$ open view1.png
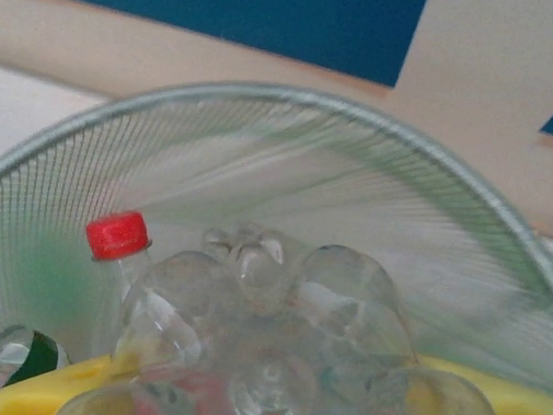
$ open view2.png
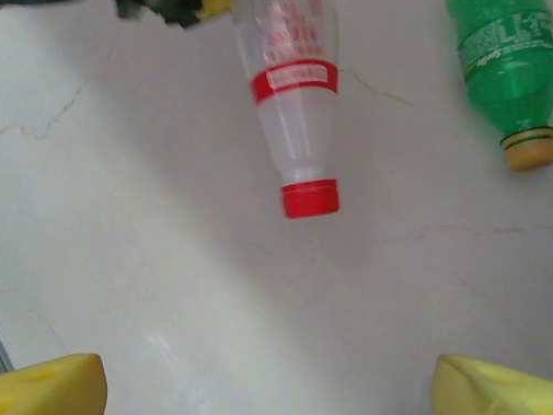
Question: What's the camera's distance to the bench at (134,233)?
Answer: Close to 0.390 m.

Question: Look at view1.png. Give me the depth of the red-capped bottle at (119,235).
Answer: It's about 0.212 m away.

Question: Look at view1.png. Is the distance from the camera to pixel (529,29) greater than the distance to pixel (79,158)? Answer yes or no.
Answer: yes

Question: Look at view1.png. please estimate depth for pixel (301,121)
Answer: Estimated at 0.194 m.

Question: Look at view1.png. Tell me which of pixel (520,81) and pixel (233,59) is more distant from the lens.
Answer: Pixel (233,59) is more distant.

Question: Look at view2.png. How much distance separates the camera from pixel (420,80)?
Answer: The camera is 0.352 m from pixel (420,80).

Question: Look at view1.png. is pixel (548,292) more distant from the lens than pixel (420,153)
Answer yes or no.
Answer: no

